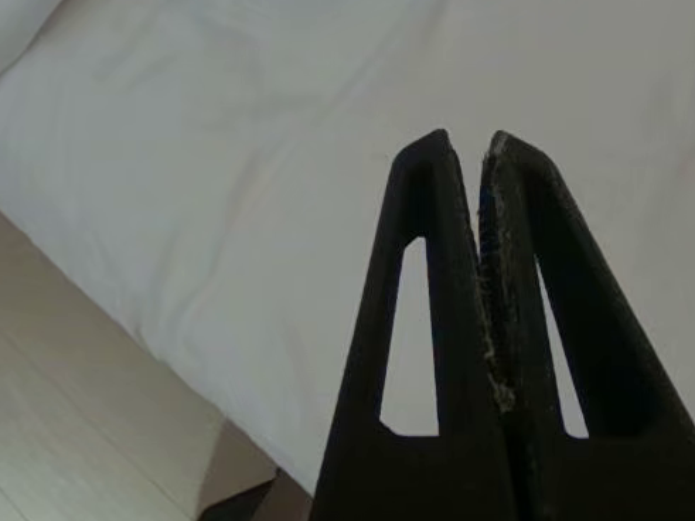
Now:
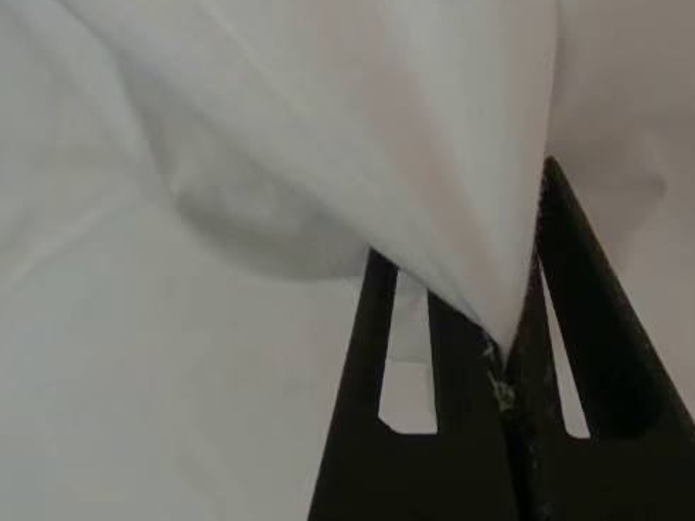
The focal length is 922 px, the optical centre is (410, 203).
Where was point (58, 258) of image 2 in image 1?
[280, 175]
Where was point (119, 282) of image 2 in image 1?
[318, 179]
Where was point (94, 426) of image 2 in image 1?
[324, 277]
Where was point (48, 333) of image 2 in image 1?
[285, 225]
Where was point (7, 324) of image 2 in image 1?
[261, 227]
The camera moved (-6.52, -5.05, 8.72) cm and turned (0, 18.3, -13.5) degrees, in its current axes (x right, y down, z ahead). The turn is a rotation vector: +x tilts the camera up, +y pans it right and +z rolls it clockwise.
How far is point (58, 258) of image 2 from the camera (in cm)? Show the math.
Same point in image 1: (280, 175)
Lens distortion: small
Without the rotation = (280, 175) rotated by (0, -18.3, 13.5) degrees = (-31, 102)
Disparity in y = 102 − 258 = -156 px
Pixels from centre = 102 − 203 = -101 px
Depth = (focal length × move down − pixels from centre × move ahead) / disparity = (922 × (-5.05) − (-101) × 8.72) / (-156) = (-4656.1 − (-880.72)) / (-156) = -3775.38 / (-156) = 24.2 cm
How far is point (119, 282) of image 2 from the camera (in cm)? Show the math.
Same point in image 1: (318, 179)
Lens distortion: small
Without the rotation = (318, 179) rotated by (0, -18.3, 13.5) degrees = (12, 117)
Disparity in y = 117 − 282 = -165 px
Pixels from centre = 117 − 203 = -86 px
Depth = (focal length × move down − pixels from centre × move ahead) / disparity = (922 × (-5.05) − (-86) × 8.72) / (-165) = (-4656.1 − (-749.92)) / (-165) = -3906.18 / (-165) = 23.7 cm
